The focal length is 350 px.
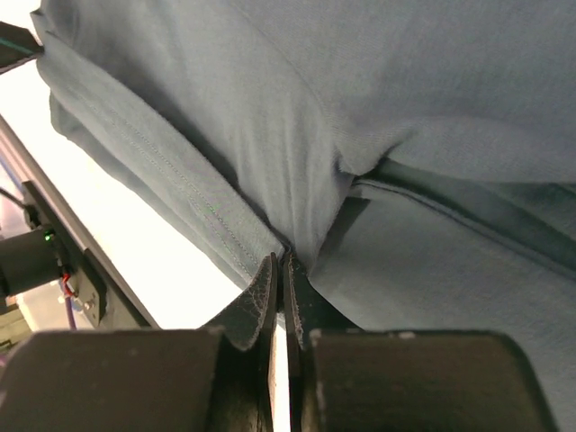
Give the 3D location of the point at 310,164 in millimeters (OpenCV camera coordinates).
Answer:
(10, -21, 141)

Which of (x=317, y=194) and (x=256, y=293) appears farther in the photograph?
(x=317, y=194)

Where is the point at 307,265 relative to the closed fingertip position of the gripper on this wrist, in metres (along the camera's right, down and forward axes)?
(0.011, 0.000, 0.001)

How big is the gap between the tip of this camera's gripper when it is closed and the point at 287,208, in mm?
25

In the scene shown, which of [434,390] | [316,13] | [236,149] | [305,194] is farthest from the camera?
[236,149]

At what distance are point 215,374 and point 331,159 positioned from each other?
0.11 meters

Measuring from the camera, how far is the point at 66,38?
216 mm

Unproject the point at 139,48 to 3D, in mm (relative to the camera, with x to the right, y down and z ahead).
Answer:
(-79, -91, 188)

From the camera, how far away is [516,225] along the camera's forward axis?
0.10 m

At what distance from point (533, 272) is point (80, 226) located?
0.39 m

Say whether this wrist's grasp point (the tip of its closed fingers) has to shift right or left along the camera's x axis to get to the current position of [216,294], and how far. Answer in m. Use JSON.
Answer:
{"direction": "left", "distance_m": 0.043}

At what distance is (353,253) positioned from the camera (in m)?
0.14

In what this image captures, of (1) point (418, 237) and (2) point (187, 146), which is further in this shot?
(2) point (187, 146)

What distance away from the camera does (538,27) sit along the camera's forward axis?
85 millimetres

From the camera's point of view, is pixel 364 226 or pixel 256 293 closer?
pixel 256 293

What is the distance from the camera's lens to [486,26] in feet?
0.30

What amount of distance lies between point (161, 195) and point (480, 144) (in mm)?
161

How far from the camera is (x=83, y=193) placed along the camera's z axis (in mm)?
332

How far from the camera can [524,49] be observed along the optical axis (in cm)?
8.8

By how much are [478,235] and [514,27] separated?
0.06 meters

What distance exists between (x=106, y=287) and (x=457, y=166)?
14.26 inches

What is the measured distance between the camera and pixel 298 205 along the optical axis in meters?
0.15

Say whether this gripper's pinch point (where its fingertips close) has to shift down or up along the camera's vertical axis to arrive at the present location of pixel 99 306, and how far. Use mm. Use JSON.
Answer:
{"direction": "down", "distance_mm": 75}

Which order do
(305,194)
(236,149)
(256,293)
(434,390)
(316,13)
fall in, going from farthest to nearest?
(236,149) > (305,194) > (316,13) > (256,293) > (434,390)

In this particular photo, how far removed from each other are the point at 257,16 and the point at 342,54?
0.04 metres

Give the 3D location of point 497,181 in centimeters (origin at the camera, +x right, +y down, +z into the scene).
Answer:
(5.9, -1.0, 9.8)

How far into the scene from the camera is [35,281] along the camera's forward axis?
0.38 m
